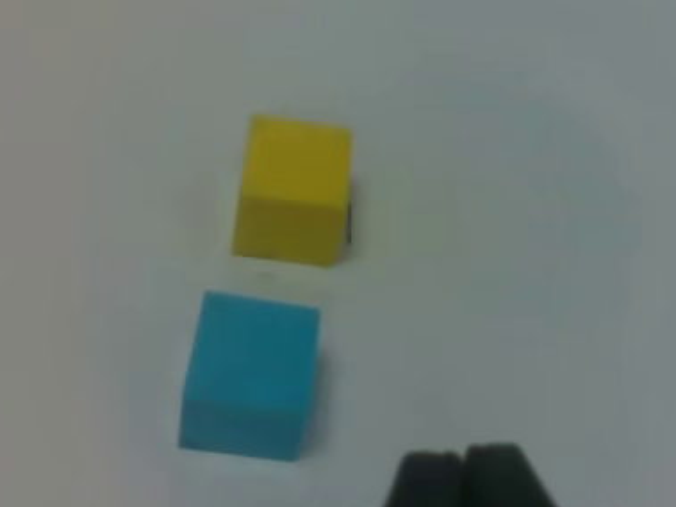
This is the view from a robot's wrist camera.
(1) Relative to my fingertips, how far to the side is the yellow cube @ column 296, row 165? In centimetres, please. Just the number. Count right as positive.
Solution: -3.9
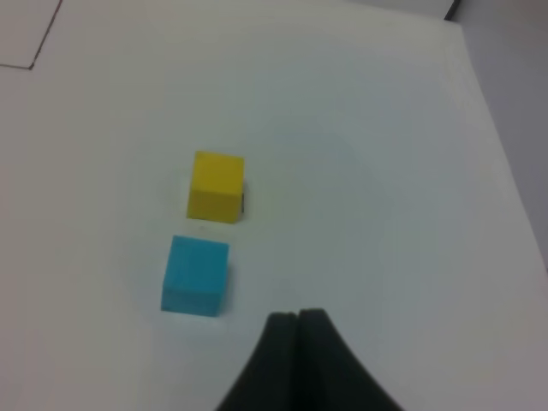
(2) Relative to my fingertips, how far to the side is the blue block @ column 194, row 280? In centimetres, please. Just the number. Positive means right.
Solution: -5.0
